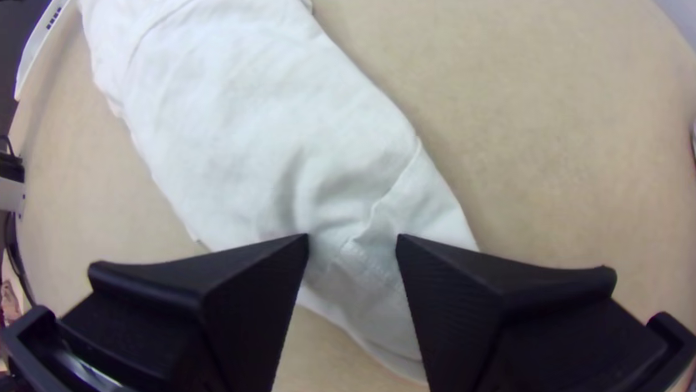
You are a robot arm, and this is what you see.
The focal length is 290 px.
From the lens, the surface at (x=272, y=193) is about 0.120 m away.
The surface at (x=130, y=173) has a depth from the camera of 0.158 m.
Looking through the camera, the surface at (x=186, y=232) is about 0.146 m away.
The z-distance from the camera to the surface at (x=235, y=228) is 0.127 m.
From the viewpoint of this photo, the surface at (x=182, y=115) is 0.130 m away.
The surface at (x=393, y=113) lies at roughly 0.114 m from the camera.
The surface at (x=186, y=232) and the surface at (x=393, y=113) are 0.129 m apart.
